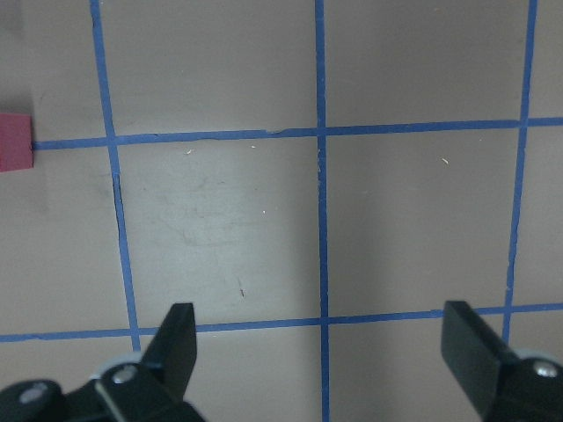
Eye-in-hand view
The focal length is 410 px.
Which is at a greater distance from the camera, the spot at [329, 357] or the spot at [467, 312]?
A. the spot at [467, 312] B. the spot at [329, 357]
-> B.
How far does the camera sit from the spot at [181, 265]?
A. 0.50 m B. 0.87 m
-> A.
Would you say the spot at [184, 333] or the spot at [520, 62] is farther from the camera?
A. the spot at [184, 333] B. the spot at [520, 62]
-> B.
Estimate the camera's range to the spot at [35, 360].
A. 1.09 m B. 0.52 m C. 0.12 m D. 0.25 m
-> B.
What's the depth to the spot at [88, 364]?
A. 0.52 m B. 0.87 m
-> A.
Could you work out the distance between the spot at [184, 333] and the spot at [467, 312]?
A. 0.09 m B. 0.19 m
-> A.
